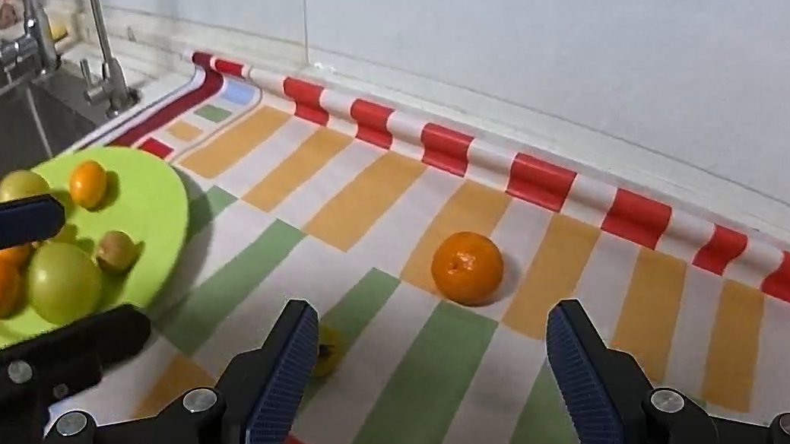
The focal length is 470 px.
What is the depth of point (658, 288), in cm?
28.1
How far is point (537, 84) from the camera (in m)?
0.315
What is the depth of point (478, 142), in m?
0.331
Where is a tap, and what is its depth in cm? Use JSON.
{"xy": [111, 89], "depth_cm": 41.9}
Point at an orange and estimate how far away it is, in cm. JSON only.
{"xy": [465, 267], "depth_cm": 25.1}
